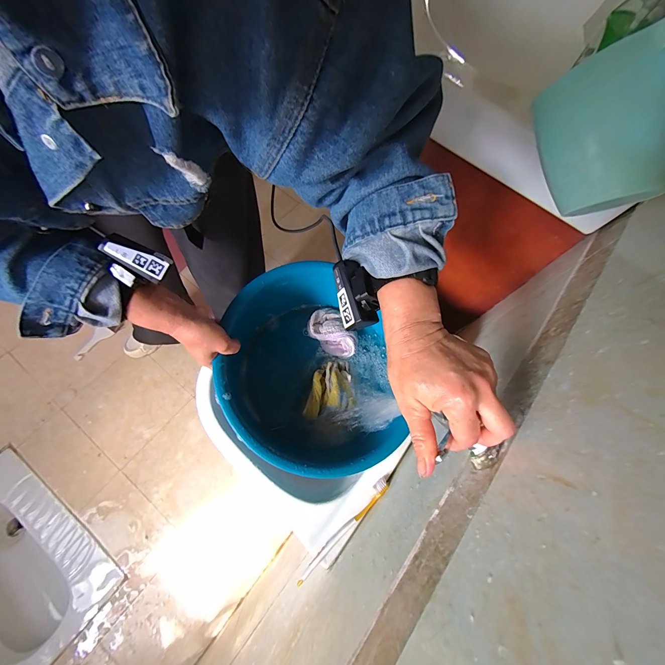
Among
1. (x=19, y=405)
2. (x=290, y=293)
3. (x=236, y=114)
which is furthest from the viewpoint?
(x=19, y=405)

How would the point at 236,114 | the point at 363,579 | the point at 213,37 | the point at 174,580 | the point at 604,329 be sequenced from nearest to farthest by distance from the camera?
the point at 213,37, the point at 236,114, the point at 604,329, the point at 363,579, the point at 174,580

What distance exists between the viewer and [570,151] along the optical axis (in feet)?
0.800

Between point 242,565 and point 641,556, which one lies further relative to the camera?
point 242,565

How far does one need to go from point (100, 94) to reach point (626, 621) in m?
0.353

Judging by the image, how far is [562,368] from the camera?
0.266 metres

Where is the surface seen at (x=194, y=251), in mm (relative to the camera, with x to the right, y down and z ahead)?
(-280, -164, 614)

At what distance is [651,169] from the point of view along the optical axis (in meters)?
0.214

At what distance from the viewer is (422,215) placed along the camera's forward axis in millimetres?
265

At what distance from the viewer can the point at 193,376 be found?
1.101 m

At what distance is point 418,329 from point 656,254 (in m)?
0.221

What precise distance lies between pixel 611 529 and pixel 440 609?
0.395 ft

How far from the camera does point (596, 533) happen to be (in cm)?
14.3

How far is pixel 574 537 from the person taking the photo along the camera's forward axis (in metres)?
0.151

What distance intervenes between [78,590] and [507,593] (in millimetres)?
1230

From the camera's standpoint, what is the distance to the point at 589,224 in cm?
41.2

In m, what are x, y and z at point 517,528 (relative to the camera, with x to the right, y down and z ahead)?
(0.114, 0.120, 0.186)

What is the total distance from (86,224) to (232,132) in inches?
8.52

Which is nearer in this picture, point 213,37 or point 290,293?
point 213,37

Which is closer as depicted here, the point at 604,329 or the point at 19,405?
the point at 604,329

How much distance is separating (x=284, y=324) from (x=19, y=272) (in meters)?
0.373

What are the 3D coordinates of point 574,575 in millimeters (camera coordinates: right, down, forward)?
(111, 111, 139)

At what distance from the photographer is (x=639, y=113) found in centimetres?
21.1
